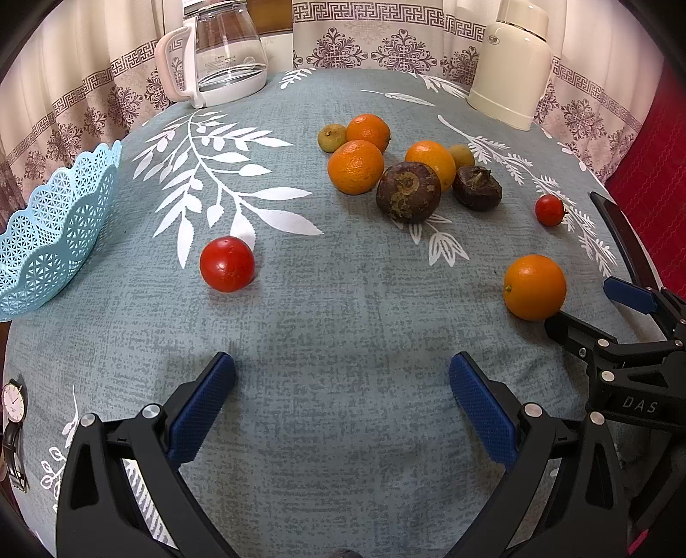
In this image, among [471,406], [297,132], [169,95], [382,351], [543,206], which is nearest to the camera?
[471,406]

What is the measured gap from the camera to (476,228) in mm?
162

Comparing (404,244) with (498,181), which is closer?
(404,244)

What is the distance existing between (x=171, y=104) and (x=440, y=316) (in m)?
0.731

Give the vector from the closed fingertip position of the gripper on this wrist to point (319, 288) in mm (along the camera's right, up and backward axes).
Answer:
(-10, 31, -4)

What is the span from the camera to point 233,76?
319 mm

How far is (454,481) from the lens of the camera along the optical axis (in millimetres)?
78

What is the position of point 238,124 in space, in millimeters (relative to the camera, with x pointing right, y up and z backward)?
(-119, 182, -252)

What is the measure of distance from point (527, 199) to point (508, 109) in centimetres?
24.8

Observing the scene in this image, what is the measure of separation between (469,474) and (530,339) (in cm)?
7.9

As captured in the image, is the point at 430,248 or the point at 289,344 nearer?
the point at 289,344

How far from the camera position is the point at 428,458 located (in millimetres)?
86

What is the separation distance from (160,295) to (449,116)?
0.367 m

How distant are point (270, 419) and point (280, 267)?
7.9cm

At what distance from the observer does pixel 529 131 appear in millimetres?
308

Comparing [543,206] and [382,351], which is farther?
[543,206]

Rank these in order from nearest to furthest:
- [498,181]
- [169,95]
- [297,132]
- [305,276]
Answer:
[305,276] < [498,181] < [297,132] < [169,95]

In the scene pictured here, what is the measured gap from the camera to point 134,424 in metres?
0.052

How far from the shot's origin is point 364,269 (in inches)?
5.59

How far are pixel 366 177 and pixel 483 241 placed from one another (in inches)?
3.48

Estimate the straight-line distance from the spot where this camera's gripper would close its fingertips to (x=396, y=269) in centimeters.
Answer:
5.3

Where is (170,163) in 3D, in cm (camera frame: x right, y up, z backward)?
(-17.7, 12.3, -21.3)

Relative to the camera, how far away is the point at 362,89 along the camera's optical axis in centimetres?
32.1

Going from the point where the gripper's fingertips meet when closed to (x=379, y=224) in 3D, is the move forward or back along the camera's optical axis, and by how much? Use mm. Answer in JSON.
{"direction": "forward", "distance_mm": 31}

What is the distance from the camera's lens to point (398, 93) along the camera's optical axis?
0.321 m

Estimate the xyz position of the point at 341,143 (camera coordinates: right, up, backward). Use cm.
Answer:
(0.1, 11.6, -20.2)

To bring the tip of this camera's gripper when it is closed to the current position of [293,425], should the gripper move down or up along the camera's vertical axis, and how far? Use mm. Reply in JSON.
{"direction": "down", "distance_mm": 24}
